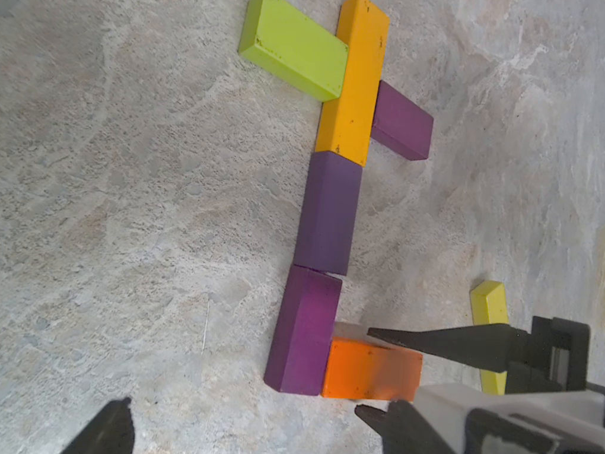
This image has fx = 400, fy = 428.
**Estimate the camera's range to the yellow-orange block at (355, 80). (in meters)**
0.226 m

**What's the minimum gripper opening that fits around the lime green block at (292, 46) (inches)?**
1.3 in

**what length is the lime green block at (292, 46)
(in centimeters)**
6.2 cm

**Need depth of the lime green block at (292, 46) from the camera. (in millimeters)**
199 mm

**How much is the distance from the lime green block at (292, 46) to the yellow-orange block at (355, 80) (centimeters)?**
4.7 cm

